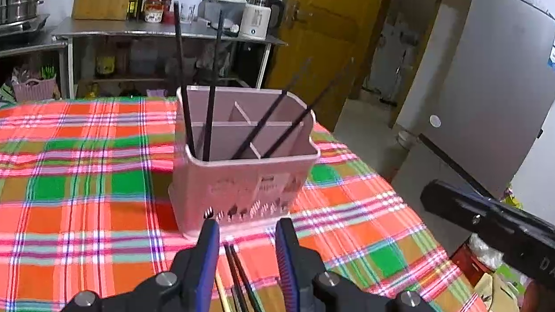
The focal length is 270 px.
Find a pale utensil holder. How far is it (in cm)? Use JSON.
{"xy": [245, 192], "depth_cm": 28.3}
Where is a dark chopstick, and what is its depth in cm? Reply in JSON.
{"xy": [188, 134], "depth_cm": 24.5}
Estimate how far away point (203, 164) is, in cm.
23.6
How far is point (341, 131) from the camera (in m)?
2.391
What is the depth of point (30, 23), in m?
0.800
